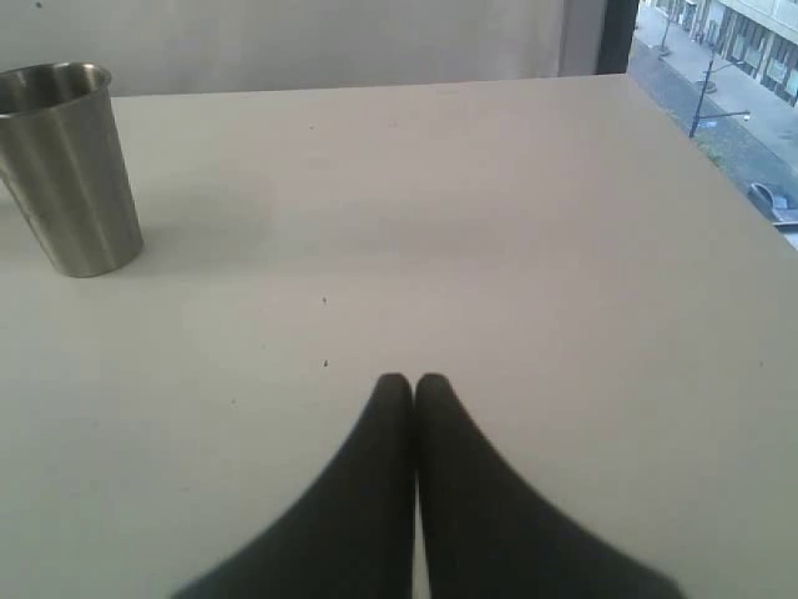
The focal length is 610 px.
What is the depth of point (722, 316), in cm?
38.8
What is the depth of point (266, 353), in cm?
36.7
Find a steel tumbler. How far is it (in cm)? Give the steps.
Position in the image: (62, 162)
Opposite edges: (43, 65), (84, 276)
Size in the image = sqrt((84 - 43)**2 + (276 - 65)**2) = 215 px
True size ~ 14.5 cm
Distance from the camera = focal length * true size / size in the image = 610 * 14.5 / 215 = 41.1 cm
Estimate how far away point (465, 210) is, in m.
0.500
